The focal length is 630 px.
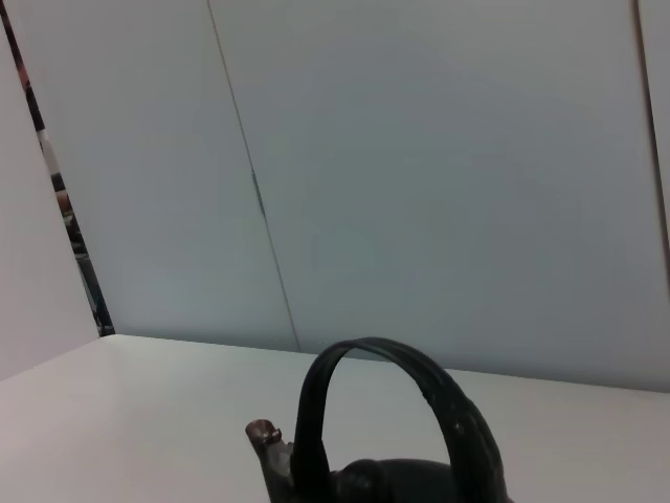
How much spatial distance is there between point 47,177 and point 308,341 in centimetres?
46.1

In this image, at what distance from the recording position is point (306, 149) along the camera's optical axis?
0.625 m

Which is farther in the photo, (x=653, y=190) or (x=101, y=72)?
(x=101, y=72)

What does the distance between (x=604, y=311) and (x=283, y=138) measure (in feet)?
1.116

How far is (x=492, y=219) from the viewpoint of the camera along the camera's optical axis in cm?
52.4

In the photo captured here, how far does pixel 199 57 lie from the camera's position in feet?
2.207

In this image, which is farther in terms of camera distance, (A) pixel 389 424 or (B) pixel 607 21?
(A) pixel 389 424

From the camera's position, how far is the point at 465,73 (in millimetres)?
496

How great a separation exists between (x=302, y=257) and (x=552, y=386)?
28.8cm

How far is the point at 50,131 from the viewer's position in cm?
89.6

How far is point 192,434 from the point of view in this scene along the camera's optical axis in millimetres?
563

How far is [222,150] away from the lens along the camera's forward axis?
700mm

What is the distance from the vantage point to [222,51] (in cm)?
65.1

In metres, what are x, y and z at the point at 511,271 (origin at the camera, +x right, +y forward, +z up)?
(0.141, 0.529, -0.016)

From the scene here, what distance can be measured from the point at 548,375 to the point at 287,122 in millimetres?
338

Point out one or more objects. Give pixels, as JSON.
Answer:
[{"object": "handle", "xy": [403, 369]}]

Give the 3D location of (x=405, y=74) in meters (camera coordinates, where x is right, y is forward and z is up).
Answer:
(0.053, 0.529, 0.148)
